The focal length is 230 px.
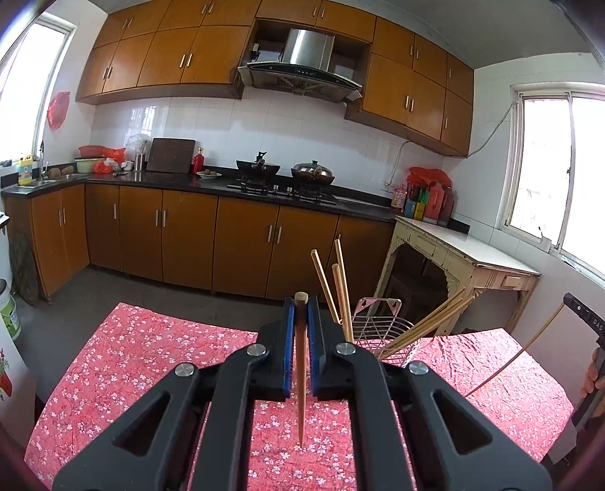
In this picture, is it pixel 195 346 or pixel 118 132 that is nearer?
pixel 195 346

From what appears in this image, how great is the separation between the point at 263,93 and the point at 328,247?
130.7 centimetres

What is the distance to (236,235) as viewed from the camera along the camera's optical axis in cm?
135.6

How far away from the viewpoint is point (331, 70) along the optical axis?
5.027ft

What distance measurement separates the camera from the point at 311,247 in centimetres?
144.5

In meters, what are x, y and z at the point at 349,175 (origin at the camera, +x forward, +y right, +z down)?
(1.860, 0.401, -0.588)

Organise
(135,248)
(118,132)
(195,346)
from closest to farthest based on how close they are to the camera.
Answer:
(195,346) < (135,248) < (118,132)

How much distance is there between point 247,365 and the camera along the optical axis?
0.213 ft

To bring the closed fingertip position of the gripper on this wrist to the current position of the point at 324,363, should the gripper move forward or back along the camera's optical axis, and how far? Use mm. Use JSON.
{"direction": "back", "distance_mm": 64}

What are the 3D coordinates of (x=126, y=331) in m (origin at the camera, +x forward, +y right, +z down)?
(0.324, -0.329, 0.161)

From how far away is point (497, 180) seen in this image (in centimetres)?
124.5

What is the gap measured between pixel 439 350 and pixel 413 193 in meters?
1.678

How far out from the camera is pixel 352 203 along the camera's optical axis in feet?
5.597

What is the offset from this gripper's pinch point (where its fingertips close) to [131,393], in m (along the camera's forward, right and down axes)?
(0.089, -0.249, 0.182)

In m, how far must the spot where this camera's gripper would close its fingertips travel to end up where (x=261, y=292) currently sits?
1.439

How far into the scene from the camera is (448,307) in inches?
11.84

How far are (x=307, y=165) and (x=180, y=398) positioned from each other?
1.561m

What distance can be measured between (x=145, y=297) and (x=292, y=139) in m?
1.585

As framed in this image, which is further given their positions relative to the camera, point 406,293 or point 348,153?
point 348,153

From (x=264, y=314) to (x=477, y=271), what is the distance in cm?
124.1

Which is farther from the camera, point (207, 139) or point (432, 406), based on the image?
point (207, 139)

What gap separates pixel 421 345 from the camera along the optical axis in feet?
1.584

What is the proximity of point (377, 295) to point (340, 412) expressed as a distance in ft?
4.350

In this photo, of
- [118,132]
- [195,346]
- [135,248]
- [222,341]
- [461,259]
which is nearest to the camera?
[195,346]

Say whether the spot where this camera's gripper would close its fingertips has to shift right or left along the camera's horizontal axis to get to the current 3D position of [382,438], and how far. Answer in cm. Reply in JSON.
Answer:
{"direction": "right", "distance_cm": 1.9}

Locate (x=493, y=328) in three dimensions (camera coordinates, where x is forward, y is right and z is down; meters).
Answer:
(1.139, 1.338, 0.576)

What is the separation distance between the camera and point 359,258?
4.965ft
